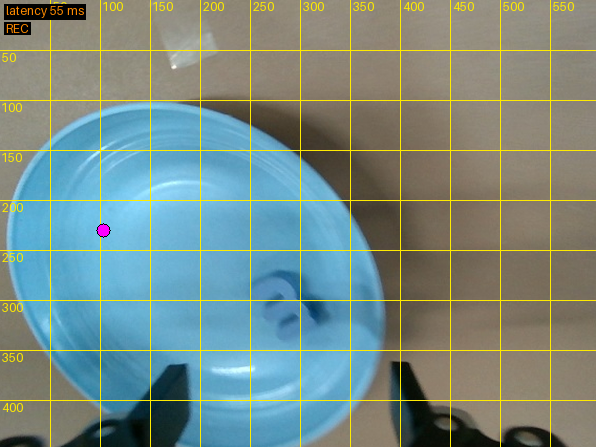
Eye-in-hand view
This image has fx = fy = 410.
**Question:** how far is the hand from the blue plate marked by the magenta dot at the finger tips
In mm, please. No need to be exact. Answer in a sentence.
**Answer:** The distance from the fingertips to the blue plate marked by the magenta dot is 133 mm.

